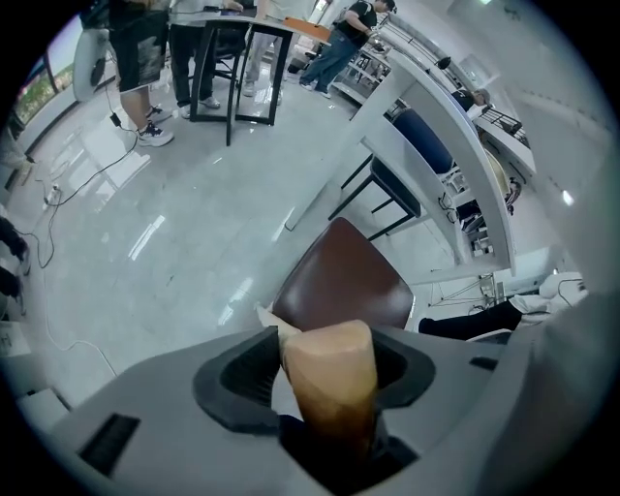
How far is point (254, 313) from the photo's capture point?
1.983ft

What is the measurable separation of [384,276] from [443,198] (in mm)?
414

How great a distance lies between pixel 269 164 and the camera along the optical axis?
0.848m

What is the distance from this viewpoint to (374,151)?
1.142ft

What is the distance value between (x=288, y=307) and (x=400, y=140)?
0.737 m

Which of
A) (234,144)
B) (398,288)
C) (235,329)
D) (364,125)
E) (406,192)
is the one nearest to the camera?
(364,125)

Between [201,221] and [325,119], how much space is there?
5.465ft

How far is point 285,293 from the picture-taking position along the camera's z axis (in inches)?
11.23

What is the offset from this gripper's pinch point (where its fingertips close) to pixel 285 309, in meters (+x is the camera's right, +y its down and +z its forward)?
(-0.060, 0.061, 0.162)

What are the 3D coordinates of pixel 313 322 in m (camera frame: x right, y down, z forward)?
(0.003, 0.147, 0.283)

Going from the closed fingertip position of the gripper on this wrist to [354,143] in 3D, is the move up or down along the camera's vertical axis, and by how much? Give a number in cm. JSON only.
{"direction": "up", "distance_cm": 31.9}

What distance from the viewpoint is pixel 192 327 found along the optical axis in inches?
18.69

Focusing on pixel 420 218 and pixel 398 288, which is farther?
pixel 420 218

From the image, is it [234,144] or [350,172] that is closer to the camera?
[234,144]

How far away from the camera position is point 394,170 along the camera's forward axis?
14.34 inches

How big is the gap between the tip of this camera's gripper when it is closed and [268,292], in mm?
602

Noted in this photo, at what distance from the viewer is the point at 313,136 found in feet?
3.676

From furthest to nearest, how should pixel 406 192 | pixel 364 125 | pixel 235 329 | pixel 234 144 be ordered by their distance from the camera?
pixel 234 144 → pixel 406 192 → pixel 235 329 → pixel 364 125

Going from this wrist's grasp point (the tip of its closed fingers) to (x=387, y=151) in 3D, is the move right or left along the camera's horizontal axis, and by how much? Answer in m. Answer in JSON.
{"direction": "right", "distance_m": 0.211}

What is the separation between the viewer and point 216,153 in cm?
71.3

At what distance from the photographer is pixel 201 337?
0.481m

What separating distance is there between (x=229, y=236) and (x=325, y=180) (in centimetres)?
51.2

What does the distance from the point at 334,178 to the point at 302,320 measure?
1066 millimetres

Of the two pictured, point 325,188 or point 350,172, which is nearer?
point 325,188

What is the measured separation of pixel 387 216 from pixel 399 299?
1.010 m

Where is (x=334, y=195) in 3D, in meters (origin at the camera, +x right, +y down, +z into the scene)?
(0.163, -0.400, 1.003)

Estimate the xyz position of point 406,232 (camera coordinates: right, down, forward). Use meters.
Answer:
(0.932, -0.178, 1.294)
